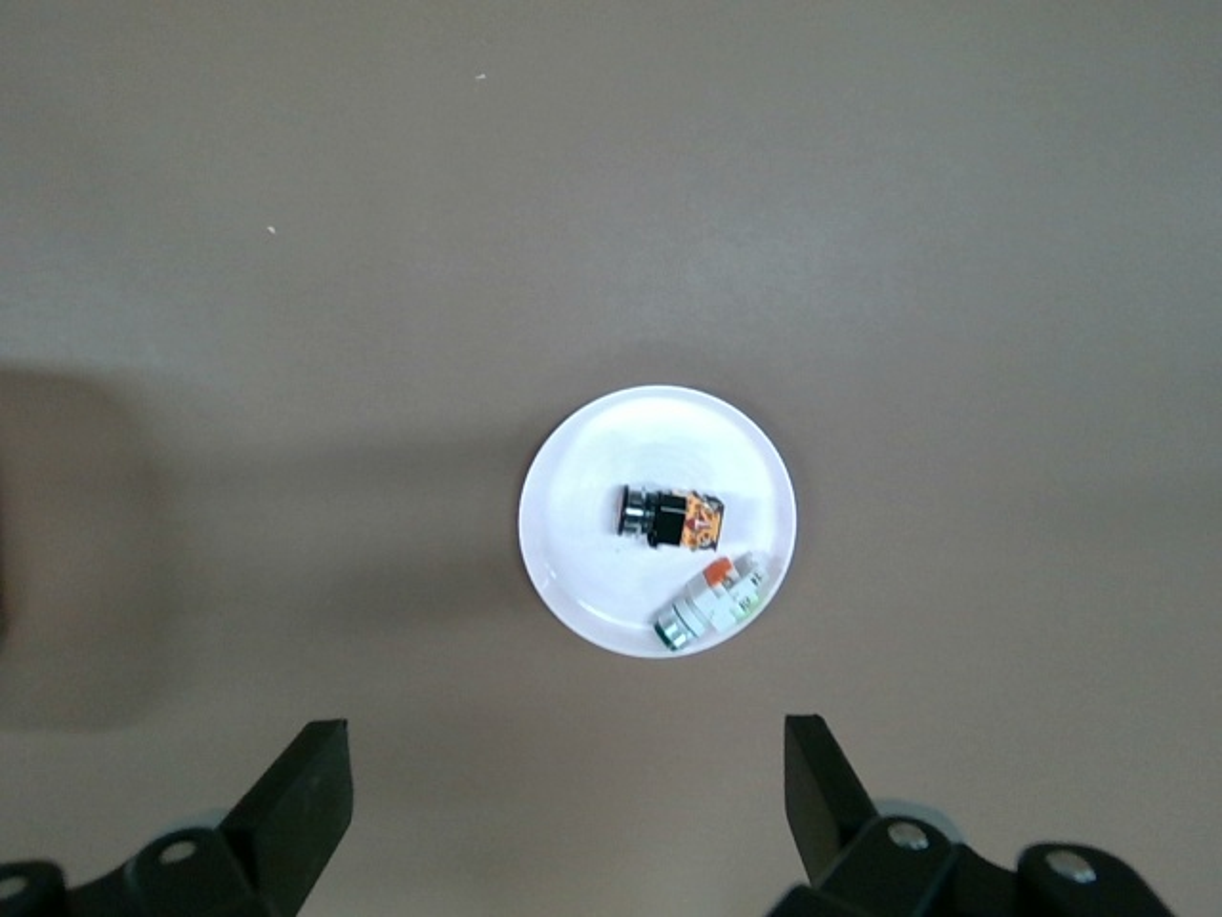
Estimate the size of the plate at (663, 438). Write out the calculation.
True size ≈ 18.7 cm
Edges: (520, 522), (795, 522)
Size in the image = 795 - 520 = 275 px
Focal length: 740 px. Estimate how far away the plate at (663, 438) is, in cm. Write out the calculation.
Distance from the camera = focal length · true size / size in the image = 740 · 18.7 / 275 = 50.3 cm
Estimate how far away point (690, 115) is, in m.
0.47
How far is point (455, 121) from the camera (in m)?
0.47
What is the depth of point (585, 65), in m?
0.47
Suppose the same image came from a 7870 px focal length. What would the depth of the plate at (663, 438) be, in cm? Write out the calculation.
Distance from the camera = focal length · true size / size in the image = 7870 · 18.7 / 275 = 535.2 cm
